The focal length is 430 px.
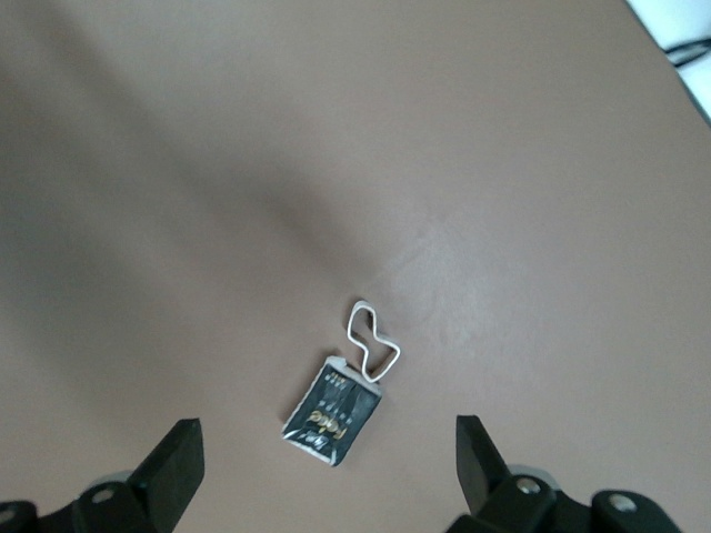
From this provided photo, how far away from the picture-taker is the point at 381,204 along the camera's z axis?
34.5cm

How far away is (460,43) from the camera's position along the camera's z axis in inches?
13.02

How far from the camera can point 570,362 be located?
1.174ft

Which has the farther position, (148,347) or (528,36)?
(148,347)

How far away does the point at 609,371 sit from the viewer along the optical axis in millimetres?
359

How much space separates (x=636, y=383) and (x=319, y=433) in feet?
0.879

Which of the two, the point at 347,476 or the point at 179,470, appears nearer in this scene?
the point at 179,470

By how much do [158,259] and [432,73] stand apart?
10.44 inches

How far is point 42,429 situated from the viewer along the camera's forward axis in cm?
36.9

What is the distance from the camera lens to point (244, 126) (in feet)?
1.110

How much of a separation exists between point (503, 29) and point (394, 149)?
4.87 inches

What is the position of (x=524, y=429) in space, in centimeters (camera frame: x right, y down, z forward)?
(14.2, 13.7, 36.5)

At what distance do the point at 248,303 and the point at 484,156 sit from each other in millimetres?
225

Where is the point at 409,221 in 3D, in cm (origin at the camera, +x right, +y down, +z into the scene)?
(4.1, -3.8, 34.6)

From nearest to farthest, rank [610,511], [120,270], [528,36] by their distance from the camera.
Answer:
1. [610,511]
2. [528,36]
3. [120,270]

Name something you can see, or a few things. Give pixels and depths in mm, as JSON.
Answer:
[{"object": "packet", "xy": [332, 415], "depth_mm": 333}]

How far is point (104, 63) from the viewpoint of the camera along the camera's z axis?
1.095 ft

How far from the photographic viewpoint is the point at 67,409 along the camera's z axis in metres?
0.367
